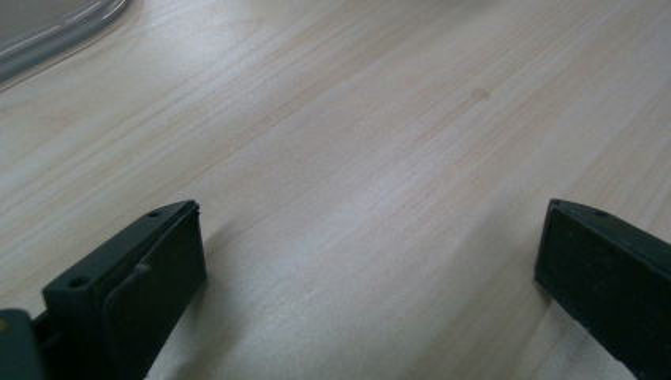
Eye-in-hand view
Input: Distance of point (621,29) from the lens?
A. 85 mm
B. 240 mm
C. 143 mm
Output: C
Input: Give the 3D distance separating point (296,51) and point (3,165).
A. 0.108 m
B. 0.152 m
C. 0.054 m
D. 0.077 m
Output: A
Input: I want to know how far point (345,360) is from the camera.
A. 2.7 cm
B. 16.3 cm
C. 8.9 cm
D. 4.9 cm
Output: C
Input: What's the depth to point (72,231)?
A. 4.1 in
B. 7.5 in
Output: A
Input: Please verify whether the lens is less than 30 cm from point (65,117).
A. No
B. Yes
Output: B
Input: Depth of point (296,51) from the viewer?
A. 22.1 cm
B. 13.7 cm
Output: B
